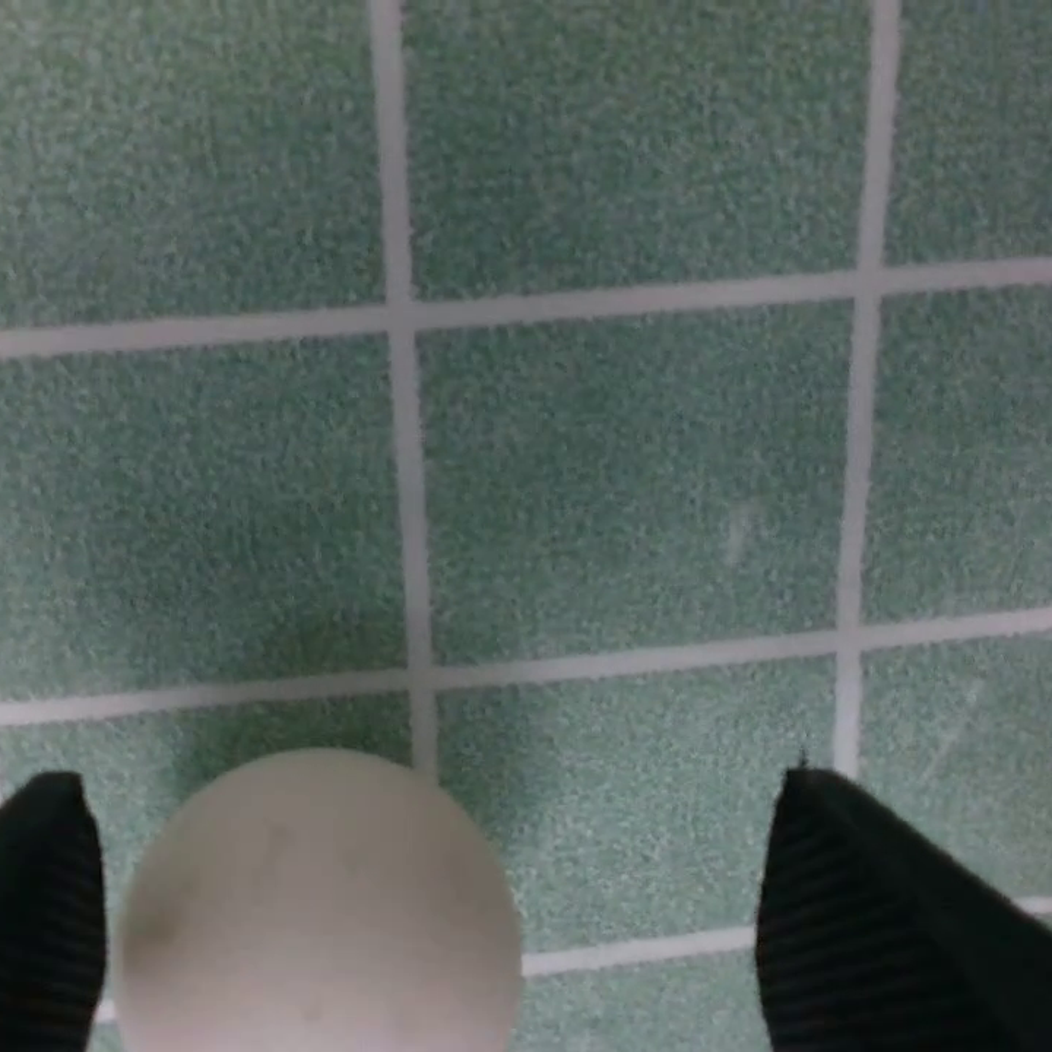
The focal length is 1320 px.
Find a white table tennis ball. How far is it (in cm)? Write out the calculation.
Location: (322, 922)
Endpoints: (126, 900), (512, 900)
Size in pixels = 512 - 126 = 386 px
True size ≈ 3.6 cm
Depth = focal length × true size / size in pixels = 1320 × 3.6 / 386 = 12.3 cm
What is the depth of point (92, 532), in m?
0.135
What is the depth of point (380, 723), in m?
0.145
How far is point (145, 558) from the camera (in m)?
0.136
